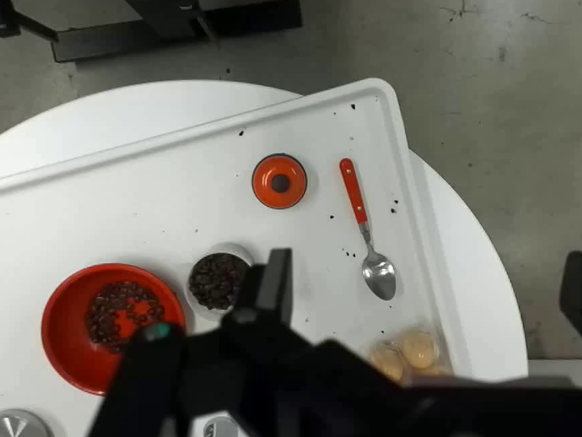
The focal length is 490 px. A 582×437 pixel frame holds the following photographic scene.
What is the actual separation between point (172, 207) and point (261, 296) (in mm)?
529

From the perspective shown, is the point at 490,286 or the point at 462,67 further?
the point at 462,67

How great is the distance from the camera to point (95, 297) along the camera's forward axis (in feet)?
2.110

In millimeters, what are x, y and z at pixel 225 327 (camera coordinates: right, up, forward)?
(-15, -25, 117)

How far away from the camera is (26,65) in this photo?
1449mm

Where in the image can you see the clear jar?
[233,249]

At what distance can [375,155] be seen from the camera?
0.641 m

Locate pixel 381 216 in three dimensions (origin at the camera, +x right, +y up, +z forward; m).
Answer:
(0.122, 0.003, 0.655)

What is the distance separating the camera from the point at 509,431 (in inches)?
3.27

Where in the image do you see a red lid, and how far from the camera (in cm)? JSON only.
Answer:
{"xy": [280, 181], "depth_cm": 60.9}

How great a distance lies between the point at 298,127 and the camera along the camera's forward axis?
63.0 centimetres

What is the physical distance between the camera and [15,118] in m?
1.477

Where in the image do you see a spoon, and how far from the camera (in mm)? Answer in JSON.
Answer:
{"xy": [378, 273], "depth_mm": 655}

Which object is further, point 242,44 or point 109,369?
point 242,44

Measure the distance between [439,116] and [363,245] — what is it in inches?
38.34

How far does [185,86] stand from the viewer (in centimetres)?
62.3

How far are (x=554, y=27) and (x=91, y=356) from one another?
1530mm

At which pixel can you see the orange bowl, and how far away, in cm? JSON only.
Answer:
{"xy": [62, 325], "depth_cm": 62.8}

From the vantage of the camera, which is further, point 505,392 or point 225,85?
point 225,85

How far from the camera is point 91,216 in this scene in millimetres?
638

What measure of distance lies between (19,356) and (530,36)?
1527mm
